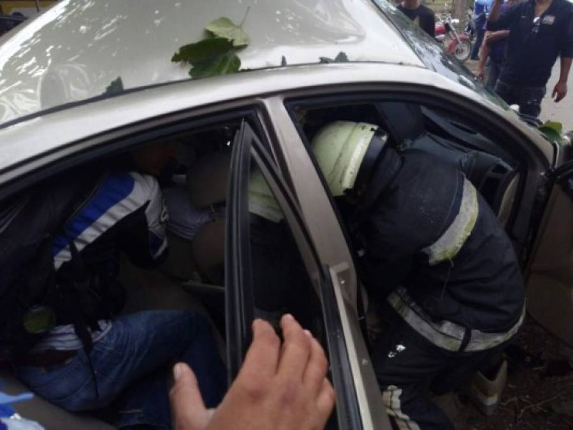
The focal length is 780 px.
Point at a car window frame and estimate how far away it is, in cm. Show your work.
Location: (462, 112)
Edges: (292, 95), (542, 177)
Size in pixels = sqrt((542 - 292)^2 + (177 - 95)^2) = 263 px
Physical size ≈ 96.8 cm
Depth = focal length * physical size / size in pixels = 780 * 96.8 / 263 = 287.1 cm
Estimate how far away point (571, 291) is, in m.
3.137
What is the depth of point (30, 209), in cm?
231.0
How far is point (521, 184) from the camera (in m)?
3.103
